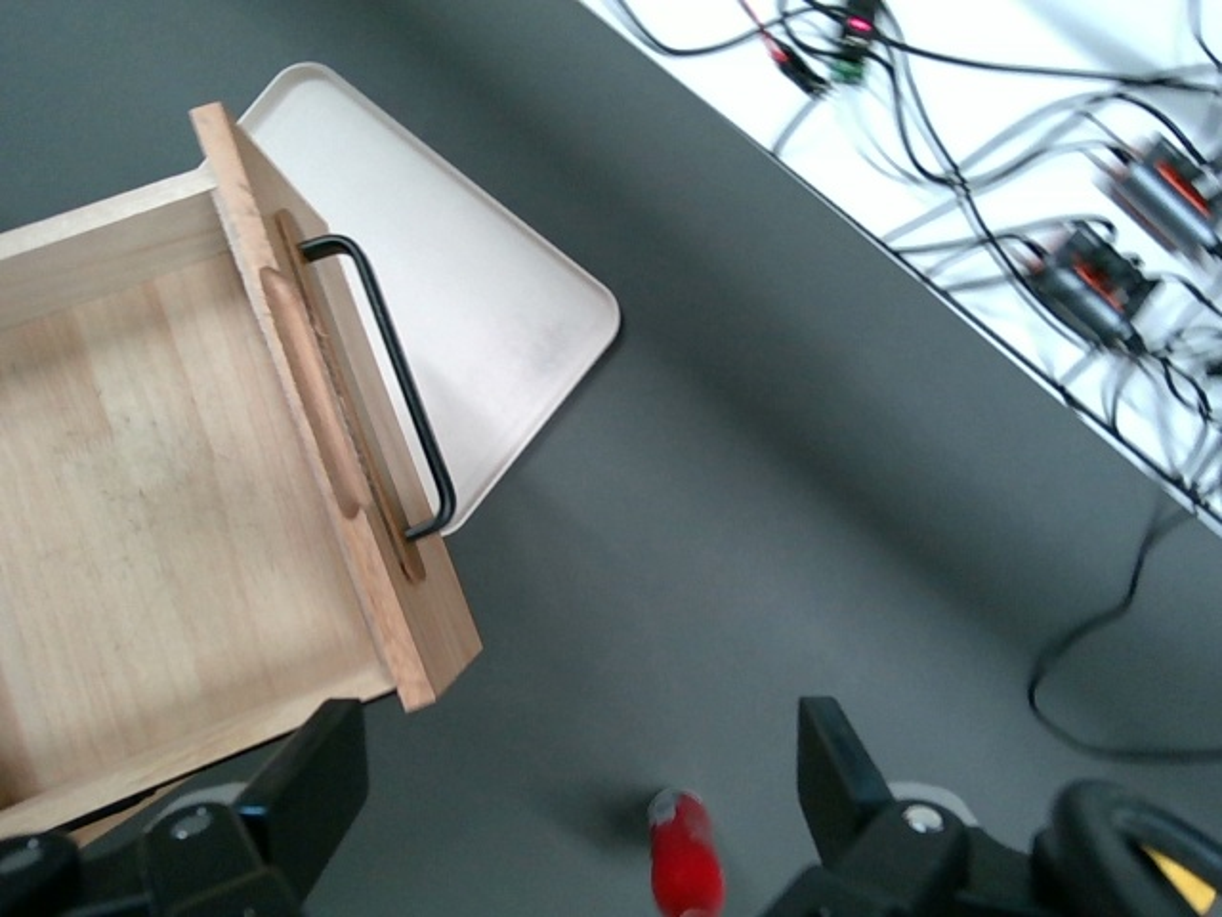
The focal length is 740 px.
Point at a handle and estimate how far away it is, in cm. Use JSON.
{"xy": [325, 247], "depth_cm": 37.3}
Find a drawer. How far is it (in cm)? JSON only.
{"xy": [214, 574], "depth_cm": 41.7}
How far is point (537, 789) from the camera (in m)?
0.628
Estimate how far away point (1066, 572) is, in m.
0.642
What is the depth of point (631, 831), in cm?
62.7
